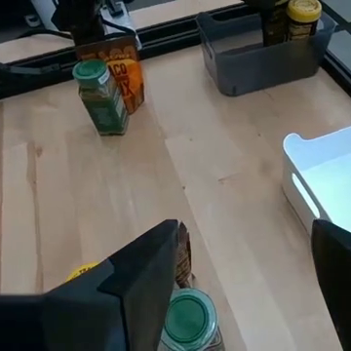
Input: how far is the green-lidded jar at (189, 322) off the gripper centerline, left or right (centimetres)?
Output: left by 2.9 centimetres
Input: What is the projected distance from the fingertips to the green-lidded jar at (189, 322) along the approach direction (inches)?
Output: 3.1 inches
